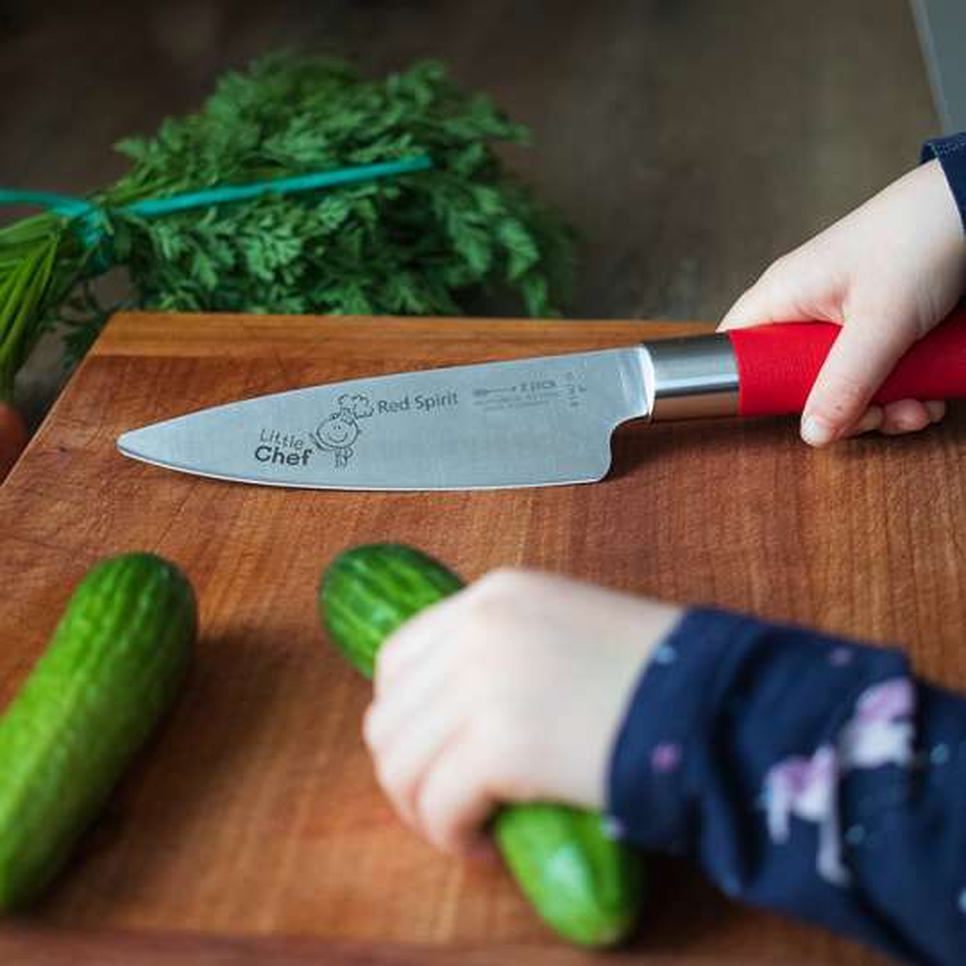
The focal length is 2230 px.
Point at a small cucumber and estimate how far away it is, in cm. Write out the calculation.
Location: (523, 834)
Edge pixels: (347, 551), (623, 938)
Size in the image = √((623 − 347)² + (938 − 551)²) = 475 px
Physical size ≈ 9.4 cm
Distance from the camera = focal length × physical size ÷ size in the image = 2230 × 9.4 ÷ 475 = 44.1 cm
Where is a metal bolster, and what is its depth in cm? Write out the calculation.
Location: (693, 378)
Edge pixels: (652, 372), (737, 383)
Size in the image = √((737 − 652)² + (383 − 372)²) = 86 px
Physical size ≈ 2.2 cm
Distance from the camera = focal length × physical size ÷ size in the image = 2230 × 2.2 ÷ 86 = 57.0 cm
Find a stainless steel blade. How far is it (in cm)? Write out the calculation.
Location: (419, 426)
Edge pixels: (122, 451), (648, 405)
Size in the image = √((648 − 122)² + (451 − 405)²) = 528 px
Physical size ≈ 13.7 cm
Distance from the camera = focal length × physical size ÷ size in the image = 2230 × 13.7 ÷ 528 = 57.9 cm
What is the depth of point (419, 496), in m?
0.575
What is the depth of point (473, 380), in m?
0.583
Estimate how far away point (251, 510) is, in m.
0.573
